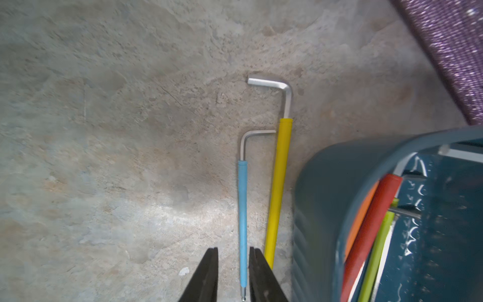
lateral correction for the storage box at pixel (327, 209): Right.
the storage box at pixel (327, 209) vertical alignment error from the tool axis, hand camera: Up: 2 cm.
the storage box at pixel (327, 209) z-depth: 9 cm.
